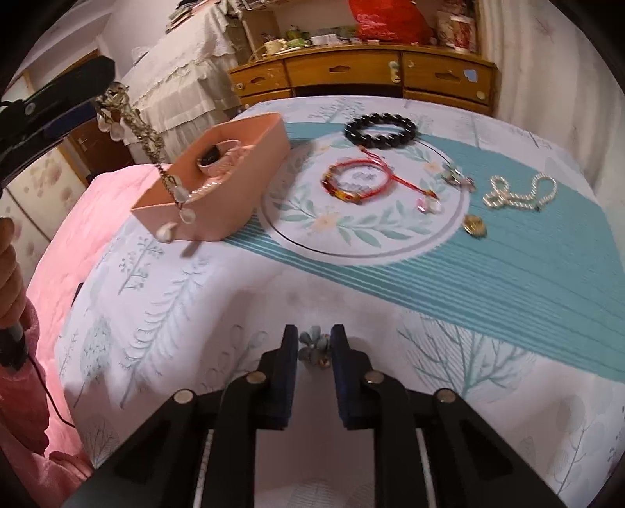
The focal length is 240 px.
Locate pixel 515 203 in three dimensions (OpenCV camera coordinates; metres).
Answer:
(0.185, -0.061, 0.156)

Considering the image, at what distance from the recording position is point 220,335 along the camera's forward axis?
0.151m

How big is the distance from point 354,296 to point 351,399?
82 millimetres

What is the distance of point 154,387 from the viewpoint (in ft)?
0.449

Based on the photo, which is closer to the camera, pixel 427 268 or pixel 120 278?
pixel 427 268

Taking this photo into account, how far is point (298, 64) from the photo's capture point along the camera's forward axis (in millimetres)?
727

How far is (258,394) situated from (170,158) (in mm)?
1925

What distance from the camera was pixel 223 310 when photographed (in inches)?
6.37

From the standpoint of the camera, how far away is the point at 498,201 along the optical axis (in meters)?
0.160

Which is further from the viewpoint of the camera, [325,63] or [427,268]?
[325,63]

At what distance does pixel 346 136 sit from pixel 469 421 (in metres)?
0.288

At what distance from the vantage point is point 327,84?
77.8 centimetres

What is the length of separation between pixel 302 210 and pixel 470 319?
15.4 centimetres

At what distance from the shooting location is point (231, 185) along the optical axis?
0.177m

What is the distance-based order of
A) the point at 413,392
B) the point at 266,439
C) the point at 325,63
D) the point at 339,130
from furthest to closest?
1. the point at 325,63
2. the point at 339,130
3. the point at 266,439
4. the point at 413,392

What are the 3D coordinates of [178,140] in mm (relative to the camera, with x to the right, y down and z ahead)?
(-906, -859, 1240)

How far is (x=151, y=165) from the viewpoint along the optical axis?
76.2 cm
